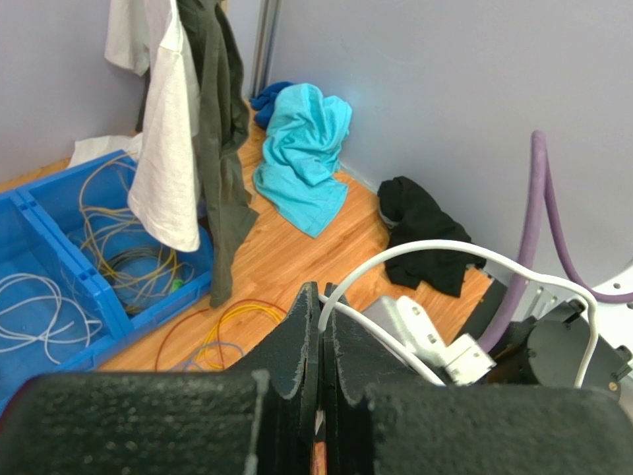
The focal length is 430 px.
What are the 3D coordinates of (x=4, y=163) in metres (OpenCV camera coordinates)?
(-0.490, -0.117, 0.678)

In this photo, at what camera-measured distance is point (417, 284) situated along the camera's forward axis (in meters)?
0.757

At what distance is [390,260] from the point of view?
0.763 metres

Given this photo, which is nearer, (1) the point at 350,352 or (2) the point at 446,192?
(1) the point at 350,352

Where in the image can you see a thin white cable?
(449, 245)

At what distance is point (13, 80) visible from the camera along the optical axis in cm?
61.4

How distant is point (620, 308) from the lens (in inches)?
12.70

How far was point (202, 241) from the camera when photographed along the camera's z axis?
0.593m

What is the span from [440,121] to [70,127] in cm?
64.5

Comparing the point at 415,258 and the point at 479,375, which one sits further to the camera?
the point at 415,258

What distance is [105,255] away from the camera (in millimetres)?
649

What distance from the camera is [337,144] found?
87.6 centimetres

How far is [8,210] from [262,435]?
0.659 meters

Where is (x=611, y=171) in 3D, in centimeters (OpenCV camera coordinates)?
(45.2, -10.1, 64.1)

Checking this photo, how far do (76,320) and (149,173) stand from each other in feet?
0.868

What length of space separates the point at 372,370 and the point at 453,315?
2.320 ft

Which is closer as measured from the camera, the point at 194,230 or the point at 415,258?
the point at 194,230

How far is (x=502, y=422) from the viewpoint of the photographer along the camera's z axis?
30mm
